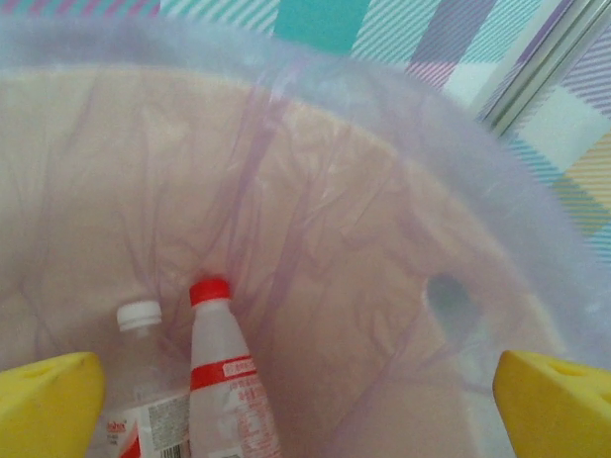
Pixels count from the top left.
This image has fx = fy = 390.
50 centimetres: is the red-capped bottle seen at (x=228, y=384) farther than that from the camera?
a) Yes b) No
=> b)
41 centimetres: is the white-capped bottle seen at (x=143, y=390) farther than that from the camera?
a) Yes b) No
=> b)
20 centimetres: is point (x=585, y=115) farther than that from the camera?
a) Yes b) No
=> a)
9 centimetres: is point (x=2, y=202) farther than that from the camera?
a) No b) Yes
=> b)
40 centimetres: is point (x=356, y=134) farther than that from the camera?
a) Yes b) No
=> b)
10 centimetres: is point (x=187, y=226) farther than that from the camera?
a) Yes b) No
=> a)
